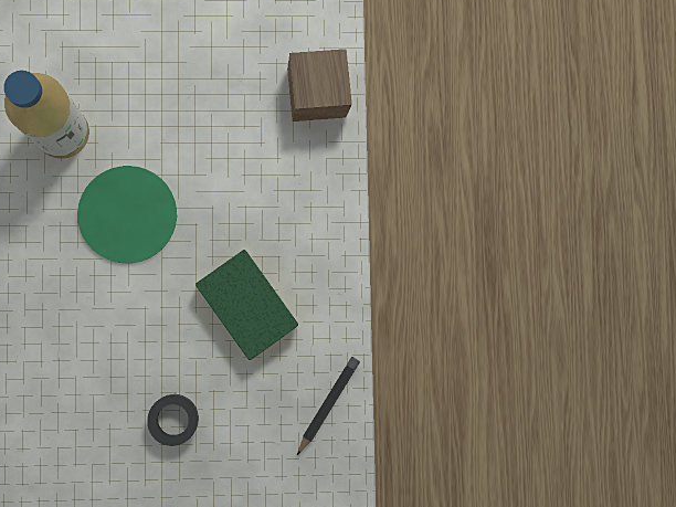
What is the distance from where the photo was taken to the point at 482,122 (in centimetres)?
173.6

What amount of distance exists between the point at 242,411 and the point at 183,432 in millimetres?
64

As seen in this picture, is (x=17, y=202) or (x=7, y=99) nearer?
(x=7, y=99)

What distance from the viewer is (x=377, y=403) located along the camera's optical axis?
167.3cm

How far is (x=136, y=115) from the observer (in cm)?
99.9

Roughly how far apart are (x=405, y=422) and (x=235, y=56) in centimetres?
86.2

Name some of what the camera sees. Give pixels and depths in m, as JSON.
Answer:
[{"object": "pencil", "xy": [328, 403], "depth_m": 0.982}, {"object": "bottle", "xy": [45, 114], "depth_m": 0.847}, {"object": "sponge", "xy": [246, 304], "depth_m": 0.963}]

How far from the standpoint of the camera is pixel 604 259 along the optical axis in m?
1.74

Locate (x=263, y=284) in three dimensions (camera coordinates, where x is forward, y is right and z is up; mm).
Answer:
(967, -76, -31)

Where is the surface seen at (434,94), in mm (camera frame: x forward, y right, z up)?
(1732, 176, 290)

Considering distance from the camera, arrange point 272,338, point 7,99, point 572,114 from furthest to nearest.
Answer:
point 572,114
point 272,338
point 7,99

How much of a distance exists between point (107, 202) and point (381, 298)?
78.5 cm

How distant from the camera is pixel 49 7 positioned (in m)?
1.00

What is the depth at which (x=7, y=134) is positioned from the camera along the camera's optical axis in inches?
38.78

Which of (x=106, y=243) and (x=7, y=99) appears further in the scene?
(x=106, y=243)

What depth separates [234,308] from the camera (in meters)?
0.96

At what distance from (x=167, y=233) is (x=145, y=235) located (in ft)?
0.07

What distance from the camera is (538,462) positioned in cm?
169.1
